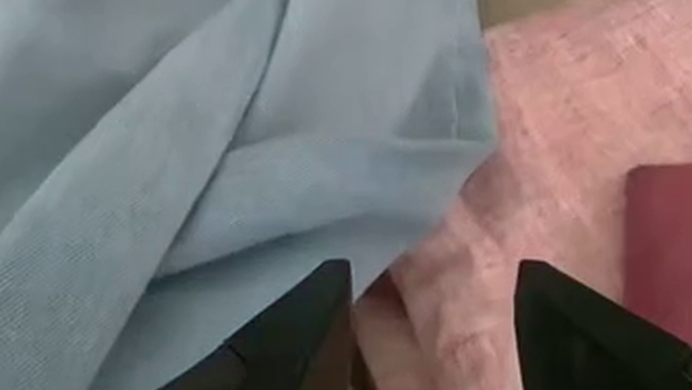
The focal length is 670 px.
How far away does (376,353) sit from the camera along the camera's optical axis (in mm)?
284

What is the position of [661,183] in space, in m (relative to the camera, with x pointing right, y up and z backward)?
(0.110, 0.004, -0.231)

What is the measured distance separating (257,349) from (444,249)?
0.184 m

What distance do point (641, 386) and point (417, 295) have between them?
0.642 feet

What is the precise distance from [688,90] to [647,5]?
4.2cm

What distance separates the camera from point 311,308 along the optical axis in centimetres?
8.6

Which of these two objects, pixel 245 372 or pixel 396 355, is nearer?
pixel 245 372

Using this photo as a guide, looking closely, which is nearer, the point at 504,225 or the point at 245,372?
the point at 245,372

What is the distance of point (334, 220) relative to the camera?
0.688 ft

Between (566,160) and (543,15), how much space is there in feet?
0.242

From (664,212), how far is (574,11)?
105 mm

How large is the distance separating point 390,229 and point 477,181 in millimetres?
56

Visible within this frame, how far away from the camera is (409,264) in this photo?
0.265 meters

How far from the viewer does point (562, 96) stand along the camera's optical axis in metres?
0.270

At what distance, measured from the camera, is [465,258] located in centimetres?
24.8

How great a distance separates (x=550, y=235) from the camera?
0.244 m

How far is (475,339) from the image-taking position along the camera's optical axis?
0.774 feet

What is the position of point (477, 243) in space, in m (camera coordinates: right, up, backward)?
(0.049, -0.018, -0.249)

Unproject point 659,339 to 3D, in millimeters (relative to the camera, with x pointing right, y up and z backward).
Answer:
(36, -17, -77)

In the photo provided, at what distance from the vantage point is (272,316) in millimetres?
83

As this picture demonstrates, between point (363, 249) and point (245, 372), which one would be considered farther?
point (363, 249)
